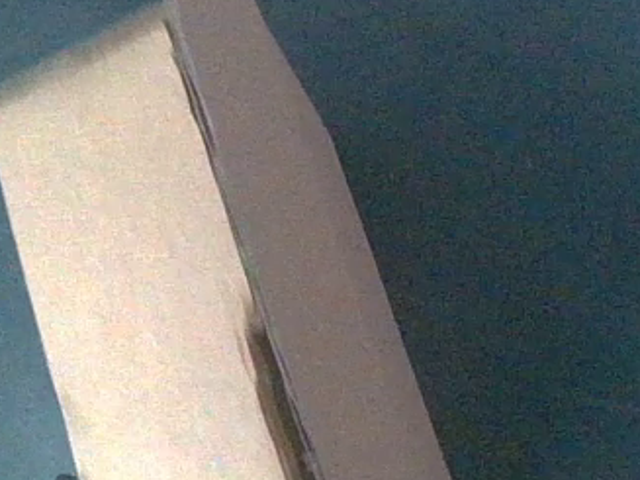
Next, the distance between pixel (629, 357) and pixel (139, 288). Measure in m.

I'd say 0.145 m.

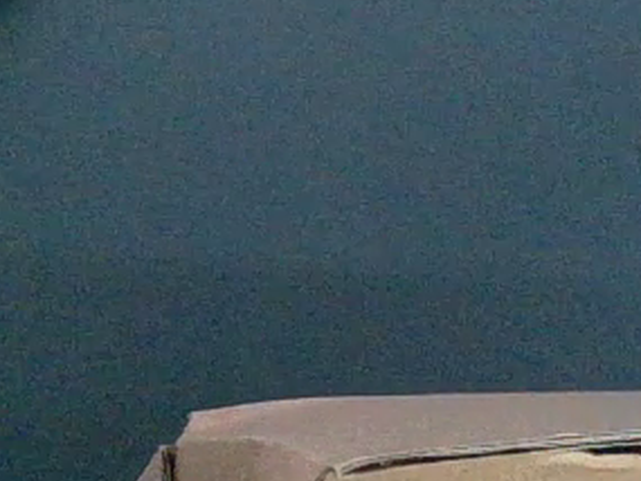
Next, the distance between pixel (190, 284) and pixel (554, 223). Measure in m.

I'd say 0.135 m.

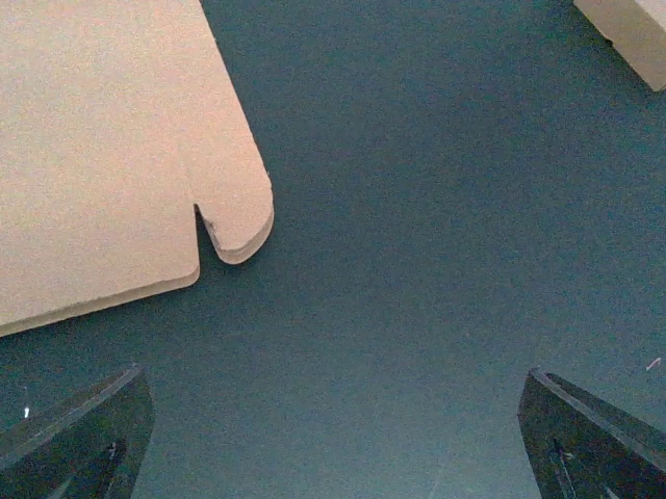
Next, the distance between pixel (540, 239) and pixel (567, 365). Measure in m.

I'd say 0.119 m.

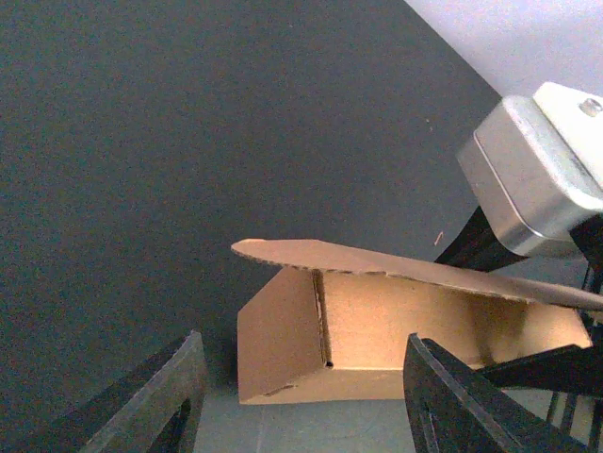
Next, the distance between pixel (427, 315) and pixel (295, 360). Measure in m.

I'd say 0.063 m.

